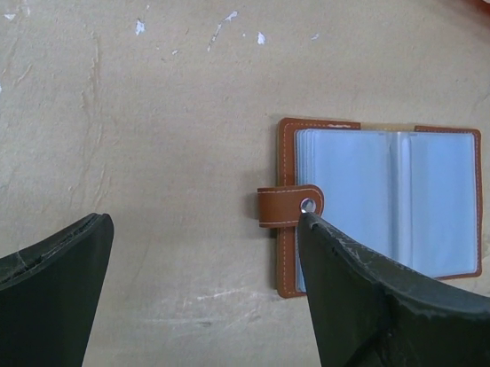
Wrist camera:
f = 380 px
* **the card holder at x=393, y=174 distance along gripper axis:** 7.1 centimeters
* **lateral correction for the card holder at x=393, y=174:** Right
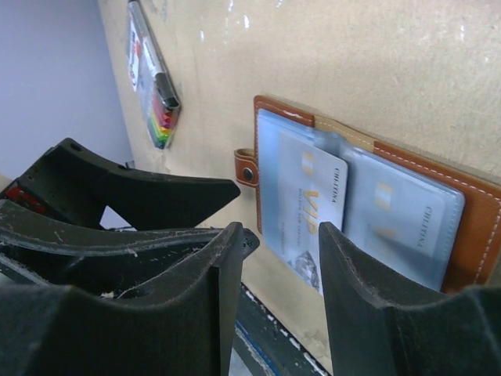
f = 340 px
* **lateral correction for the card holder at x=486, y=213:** Right
